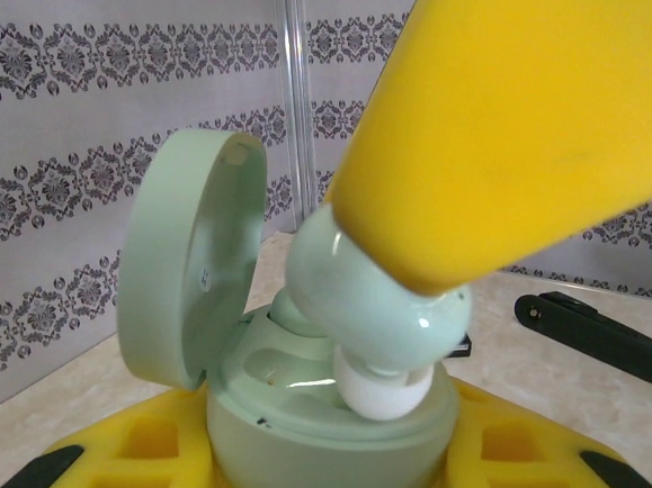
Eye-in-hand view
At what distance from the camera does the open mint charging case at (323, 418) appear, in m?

0.055 metres.

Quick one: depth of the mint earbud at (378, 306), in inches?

About 1.8 inches from the camera.

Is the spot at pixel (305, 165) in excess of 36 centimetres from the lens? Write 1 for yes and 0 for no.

1

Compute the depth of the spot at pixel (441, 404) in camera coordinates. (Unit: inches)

2.5 inches from the camera.

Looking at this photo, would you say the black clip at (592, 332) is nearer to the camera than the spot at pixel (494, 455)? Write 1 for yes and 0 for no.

0

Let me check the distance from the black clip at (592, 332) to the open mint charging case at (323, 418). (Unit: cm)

Around 52.3 centimetres.

